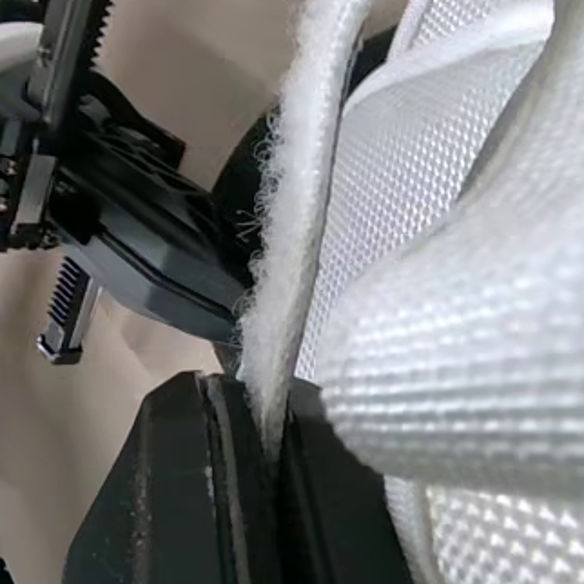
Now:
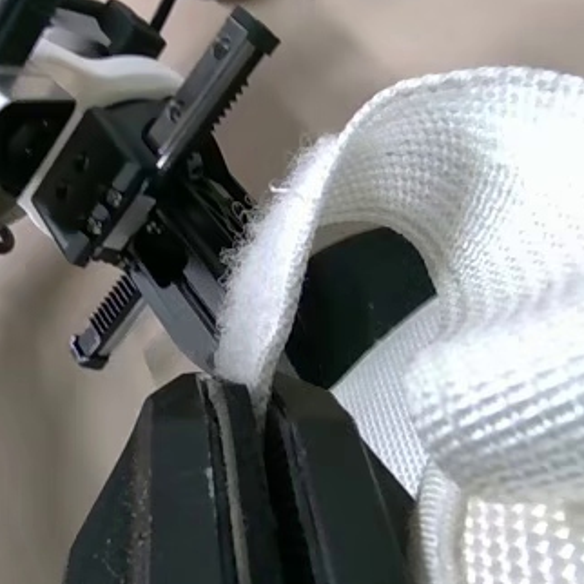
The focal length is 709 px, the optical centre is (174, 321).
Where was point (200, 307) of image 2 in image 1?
[128, 253]
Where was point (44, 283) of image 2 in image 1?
[19, 302]
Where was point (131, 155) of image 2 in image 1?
[11, 114]
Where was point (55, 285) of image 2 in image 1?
[28, 300]
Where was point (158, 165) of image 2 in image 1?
[46, 119]
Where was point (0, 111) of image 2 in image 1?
out of view
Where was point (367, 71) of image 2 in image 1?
out of view
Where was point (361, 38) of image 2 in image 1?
out of view
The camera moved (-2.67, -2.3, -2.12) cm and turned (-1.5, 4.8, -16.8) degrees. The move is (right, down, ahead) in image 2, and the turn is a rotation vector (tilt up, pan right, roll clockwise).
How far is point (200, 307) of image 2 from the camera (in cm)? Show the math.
Same point in image 1: (128, 253)
Lens distortion: small
Without the rotation = (128, 253) rotated by (1.5, -4.8, 16.8) degrees = (93, 215)
Disparity in x = 93 − 200 = -107 px
Pixels from centre = 93 − 174 = -81 px
Depth = (focal length × move right − pixels from centre × move ahead) / disparity = (709 × (-2.67) − (-81) × (-2.12)) / (-107) = (-1893.03 − 171.72) / (-107) = -2064.75 / (-107) = 19.3 cm
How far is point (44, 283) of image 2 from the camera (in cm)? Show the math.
Same point in image 1: (19, 302)
Lens distortion: small
Without the rotation = (19, 302) rotated by (1.5, -4.8, 16.8) degrees = (-29, 229)
Disparity in x = -29 − 44 = -73 px
Pixels from centre = -29 − 174 = -203 px
Depth = (focal length × move right − pixels from centre × move ahead) / disparity = (709 × (-2.67) − (-203) × (-2.12)) / (-73) = (-1893.03 − 430.36) / (-73) = -2323.39 / (-73) = 31.8 cm
